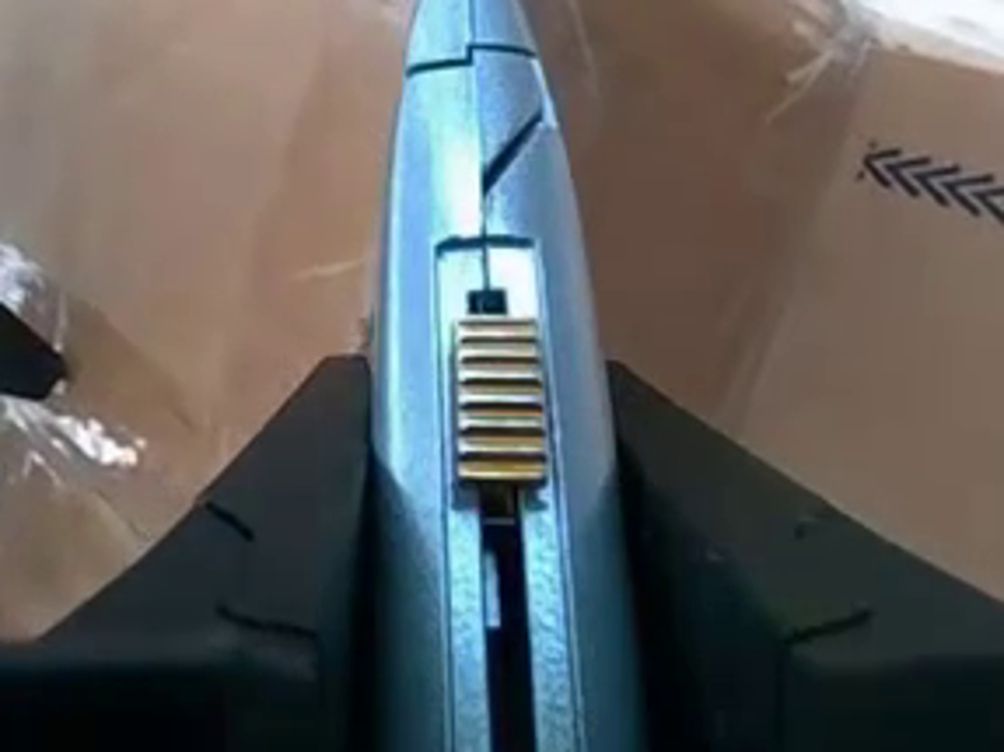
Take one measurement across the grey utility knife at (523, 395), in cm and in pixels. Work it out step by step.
True size ≈ 1.7 cm
Edges: (372, 395), (610, 395)
Size in pixels = 610 − 372 = 238 px
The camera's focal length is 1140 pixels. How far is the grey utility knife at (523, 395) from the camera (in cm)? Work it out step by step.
Distance = focal length × true size / size in pixels = 1140 × 1.7 / 238 = 8.1 cm
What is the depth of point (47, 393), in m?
0.192
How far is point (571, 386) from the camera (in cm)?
8.1
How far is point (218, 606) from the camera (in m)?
0.061
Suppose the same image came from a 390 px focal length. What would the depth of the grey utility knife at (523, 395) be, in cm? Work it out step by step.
Distance = focal length × true size / size in pixels = 390 × 1.7 / 238 = 2.8 cm
